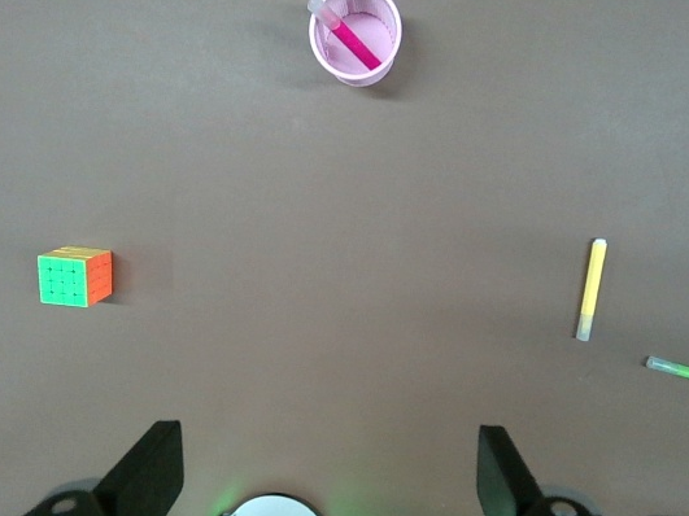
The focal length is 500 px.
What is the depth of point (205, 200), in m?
0.630
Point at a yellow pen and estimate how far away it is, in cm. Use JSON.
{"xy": [598, 248], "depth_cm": 61.2}
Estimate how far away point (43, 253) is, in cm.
65.6
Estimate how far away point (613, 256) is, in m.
0.622
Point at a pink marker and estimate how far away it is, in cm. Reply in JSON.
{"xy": [319, 8], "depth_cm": 47.0}
